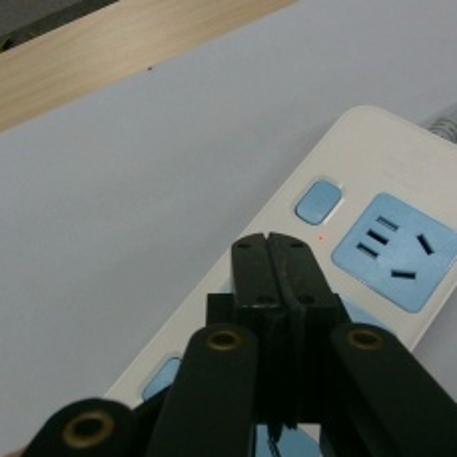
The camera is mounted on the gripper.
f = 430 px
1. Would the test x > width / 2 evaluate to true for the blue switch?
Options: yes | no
yes
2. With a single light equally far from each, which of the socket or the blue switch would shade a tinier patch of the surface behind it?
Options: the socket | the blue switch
the blue switch
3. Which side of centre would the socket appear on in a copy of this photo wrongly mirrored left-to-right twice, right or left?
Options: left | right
right
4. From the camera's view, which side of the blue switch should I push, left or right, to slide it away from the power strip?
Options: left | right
right
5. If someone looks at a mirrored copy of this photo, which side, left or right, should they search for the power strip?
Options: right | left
left
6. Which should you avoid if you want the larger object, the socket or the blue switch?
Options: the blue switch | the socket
the blue switch
